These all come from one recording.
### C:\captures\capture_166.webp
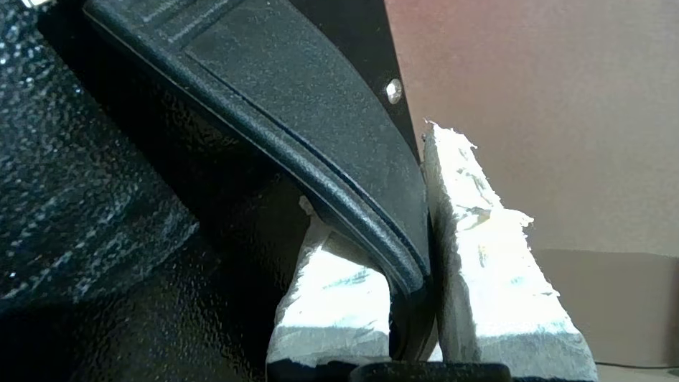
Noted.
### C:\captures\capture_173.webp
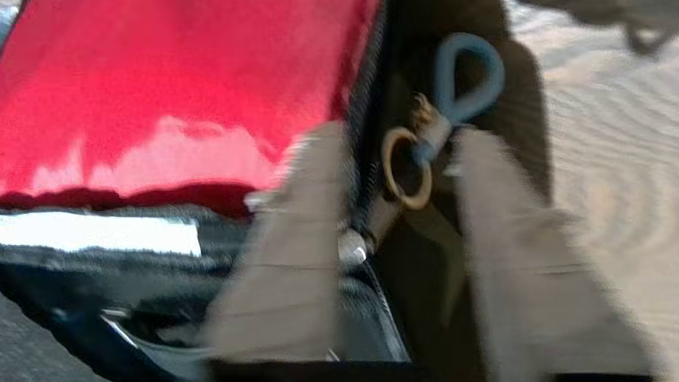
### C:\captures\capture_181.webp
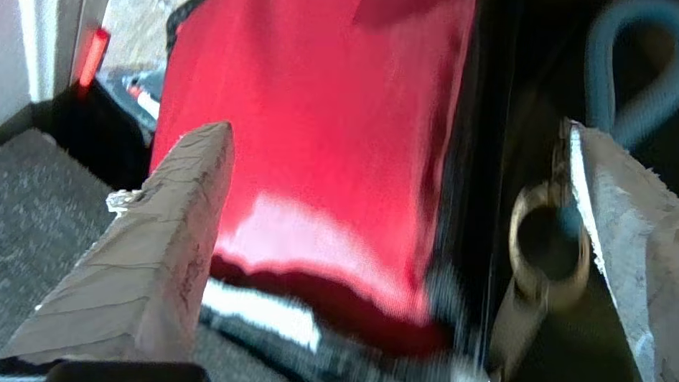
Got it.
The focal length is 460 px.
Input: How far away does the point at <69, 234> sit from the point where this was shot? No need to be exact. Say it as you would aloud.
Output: Fifty-seven centimetres.
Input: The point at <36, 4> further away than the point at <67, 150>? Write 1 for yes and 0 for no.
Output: 0
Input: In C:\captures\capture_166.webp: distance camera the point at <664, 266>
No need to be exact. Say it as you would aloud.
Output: Forty-one centimetres.
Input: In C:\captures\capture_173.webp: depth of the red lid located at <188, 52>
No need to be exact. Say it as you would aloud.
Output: Twenty centimetres.
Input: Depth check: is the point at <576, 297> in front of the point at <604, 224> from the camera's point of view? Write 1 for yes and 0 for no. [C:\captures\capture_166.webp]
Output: 0
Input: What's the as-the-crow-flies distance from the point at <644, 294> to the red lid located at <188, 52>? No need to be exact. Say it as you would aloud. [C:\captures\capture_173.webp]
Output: Thirty-three centimetres.
